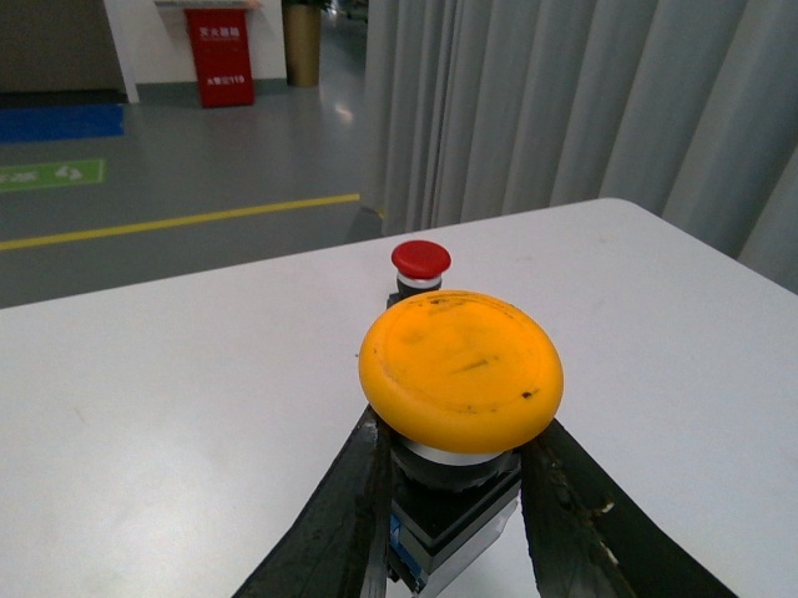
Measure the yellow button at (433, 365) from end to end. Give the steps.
True size: about 3.6 cm
Opposite edges: (360, 347), (561, 397)
Apparent size = sqrt((561 - 360)^2 + (397 - 347)^2) = 207 px
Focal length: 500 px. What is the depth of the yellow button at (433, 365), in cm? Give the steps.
Depth = focal length * true size / apparent size = 500 * 3.6 / 207 = 8.7 cm
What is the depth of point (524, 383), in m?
0.083
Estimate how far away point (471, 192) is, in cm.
130.8
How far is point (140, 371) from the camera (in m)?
0.328
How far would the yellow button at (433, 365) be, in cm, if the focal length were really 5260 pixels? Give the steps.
Depth = focal length * true size / apparent size = 5260 * 3.6 / 207 = 91.5 cm
